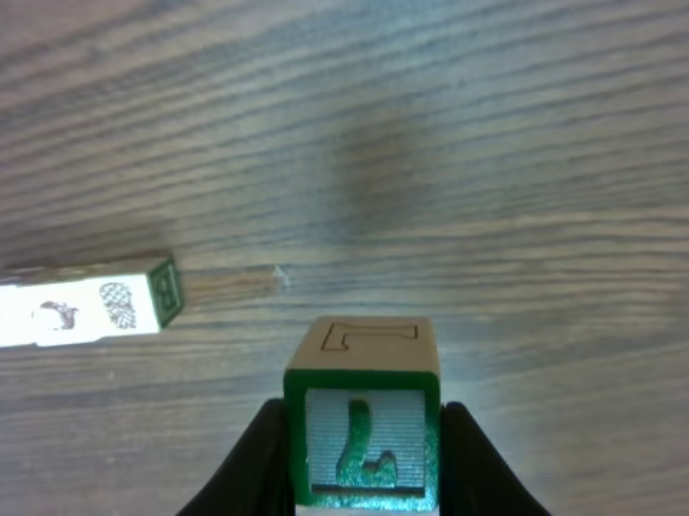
point (584, 247) camera depth = 9 inches
point (528, 476) distance from lens = 11 inches
nearest pick (point (650, 26), point (62, 488)) = point (650, 26)
point (363, 393) z distance from camera = 3 inches
distance point (528, 476) to point (363, 393) = 10 inches
